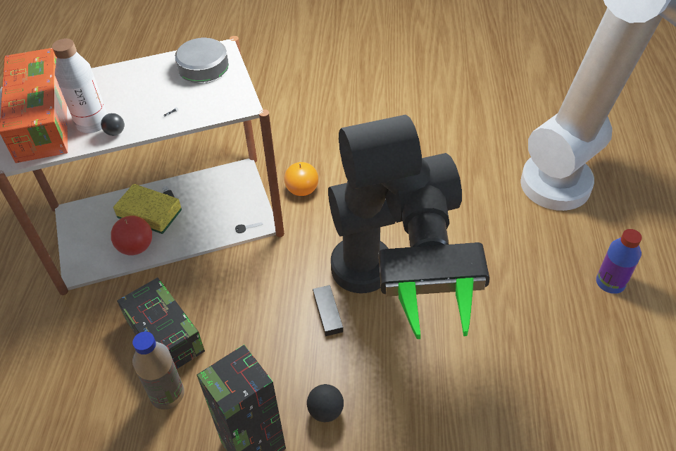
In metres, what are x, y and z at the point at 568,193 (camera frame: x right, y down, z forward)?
(0.438, -0.061, 1.333)

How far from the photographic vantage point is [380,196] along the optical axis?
1.022 metres

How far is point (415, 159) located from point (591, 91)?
1.365ft

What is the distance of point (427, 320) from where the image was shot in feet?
3.934

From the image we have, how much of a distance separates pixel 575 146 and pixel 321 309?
0.530 meters

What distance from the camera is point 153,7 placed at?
1.840 metres

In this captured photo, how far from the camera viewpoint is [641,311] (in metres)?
1.200

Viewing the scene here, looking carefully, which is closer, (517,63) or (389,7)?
(517,63)

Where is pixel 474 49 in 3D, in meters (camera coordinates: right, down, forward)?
(0.330, -0.423, 1.690)

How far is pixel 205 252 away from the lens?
130.1cm

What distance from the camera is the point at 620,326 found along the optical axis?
1182 millimetres

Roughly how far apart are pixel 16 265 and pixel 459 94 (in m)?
0.985

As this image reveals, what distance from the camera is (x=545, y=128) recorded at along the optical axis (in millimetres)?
1252

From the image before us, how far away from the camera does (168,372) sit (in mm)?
1041

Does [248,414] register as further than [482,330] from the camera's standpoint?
No

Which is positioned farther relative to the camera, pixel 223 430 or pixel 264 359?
pixel 264 359

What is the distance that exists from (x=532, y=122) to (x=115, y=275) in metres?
0.914
